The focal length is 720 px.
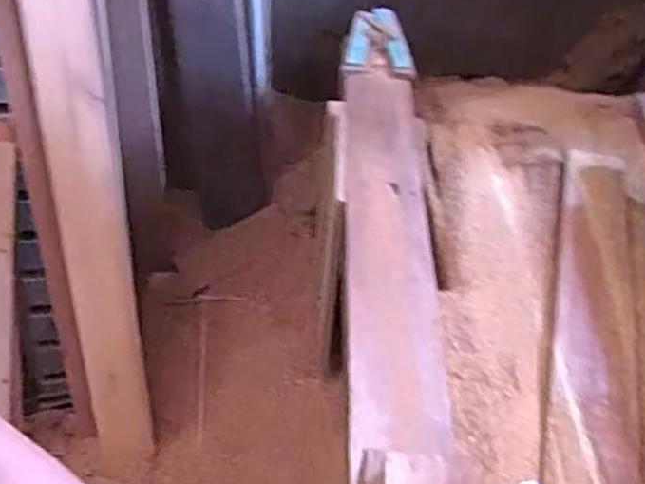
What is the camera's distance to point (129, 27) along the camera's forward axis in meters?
1.609

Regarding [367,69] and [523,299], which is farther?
[367,69]

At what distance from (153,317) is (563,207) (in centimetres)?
100.9

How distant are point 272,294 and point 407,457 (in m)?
1.278

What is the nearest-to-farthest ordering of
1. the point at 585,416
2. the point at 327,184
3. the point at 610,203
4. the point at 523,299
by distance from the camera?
the point at 585,416 → the point at 523,299 → the point at 610,203 → the point at 327,184

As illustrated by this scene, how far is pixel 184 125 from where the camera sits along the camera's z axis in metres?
1.970

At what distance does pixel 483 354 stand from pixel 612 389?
18.2 centimetres

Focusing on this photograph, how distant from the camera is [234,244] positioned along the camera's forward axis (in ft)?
6.231

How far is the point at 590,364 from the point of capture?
103.3 centimetres

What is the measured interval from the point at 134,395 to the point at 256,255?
0.483 m

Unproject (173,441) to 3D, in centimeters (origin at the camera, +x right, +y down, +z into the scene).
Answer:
(-33.9, 45.4, 162.0)

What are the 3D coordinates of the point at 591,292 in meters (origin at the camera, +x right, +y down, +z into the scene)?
(0.429, 0.081, 1.161)

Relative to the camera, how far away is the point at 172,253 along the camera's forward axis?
6.097ft

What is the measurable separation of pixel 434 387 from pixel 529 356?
185 millimetres

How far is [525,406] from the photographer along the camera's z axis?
3.152 feet

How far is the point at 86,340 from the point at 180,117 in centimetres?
68.3

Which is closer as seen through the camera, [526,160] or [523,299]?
[523,299]

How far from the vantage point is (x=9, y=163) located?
4.638 ft

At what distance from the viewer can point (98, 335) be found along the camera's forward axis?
157.9 cm

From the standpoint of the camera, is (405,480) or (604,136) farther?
(604,136)

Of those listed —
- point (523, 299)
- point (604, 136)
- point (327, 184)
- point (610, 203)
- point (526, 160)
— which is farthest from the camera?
point (327, 184)

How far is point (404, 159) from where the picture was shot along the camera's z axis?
138.9cm

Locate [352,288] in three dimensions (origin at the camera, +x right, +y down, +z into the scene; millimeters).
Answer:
(46, 70, 1086)
